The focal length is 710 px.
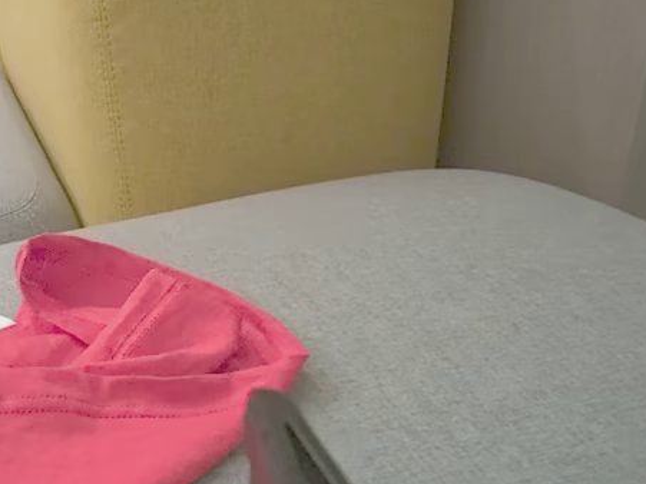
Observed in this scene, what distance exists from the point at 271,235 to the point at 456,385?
16.6 cm

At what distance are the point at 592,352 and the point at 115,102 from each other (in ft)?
1.270

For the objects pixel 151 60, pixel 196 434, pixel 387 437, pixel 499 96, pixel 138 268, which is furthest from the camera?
pixel 499 96

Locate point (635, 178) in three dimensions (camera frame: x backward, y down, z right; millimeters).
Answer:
(-565, -38, 198)

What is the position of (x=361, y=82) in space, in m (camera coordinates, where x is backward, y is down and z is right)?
(-0.619, -0.123, 0.025)

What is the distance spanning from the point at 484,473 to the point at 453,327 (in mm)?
89

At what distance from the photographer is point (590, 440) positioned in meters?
0.263

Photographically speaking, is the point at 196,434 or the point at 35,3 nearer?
the point at 196,434

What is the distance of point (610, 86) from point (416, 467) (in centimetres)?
38.8

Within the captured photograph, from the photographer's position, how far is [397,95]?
0.641m

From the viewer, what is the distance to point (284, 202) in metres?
0.489

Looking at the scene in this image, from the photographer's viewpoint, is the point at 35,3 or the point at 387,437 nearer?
the point at 387,437

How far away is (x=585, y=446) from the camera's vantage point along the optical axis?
0.260 meters

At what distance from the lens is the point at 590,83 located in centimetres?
57.3

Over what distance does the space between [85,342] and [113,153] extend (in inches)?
13.12

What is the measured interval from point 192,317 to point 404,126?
1.359 ft

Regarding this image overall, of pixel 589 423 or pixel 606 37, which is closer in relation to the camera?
pixel 589 423

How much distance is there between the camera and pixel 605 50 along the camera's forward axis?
55.9 centimetres

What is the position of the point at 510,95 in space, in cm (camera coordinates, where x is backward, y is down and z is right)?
(-63.3, -10.8, 13.4)

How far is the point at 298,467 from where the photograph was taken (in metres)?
0.092

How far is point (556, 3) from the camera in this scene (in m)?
0.585

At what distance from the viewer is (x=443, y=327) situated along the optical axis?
326 mm

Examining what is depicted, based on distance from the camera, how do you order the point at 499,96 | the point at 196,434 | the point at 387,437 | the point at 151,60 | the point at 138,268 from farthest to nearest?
the point at 499,96
the point at 151,60
the point at 138,268
the point at 387,437
the point at 196,434
